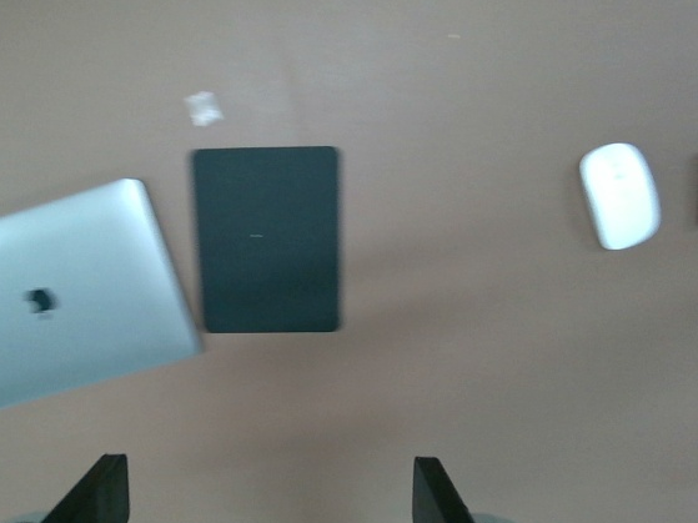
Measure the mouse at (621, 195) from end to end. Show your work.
Real span ~ 11.1 cm
Edges: (607, 145), (635, 245)
Span in pixels = sqrt((635 - 607)**2 + (245 - 145)**2) = 104 px
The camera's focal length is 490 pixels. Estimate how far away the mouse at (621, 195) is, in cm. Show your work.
Distance = focal length * real span / span in pixels = 490 * 11.1 / 104 = 52.3 cm
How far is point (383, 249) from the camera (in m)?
0.538
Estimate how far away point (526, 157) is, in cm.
51.1
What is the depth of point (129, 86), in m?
0.503
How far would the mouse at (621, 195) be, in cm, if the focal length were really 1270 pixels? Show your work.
Distance = focal length * real span / span in pixels = 1270 * 11.1 / 104 = 135.5 cm
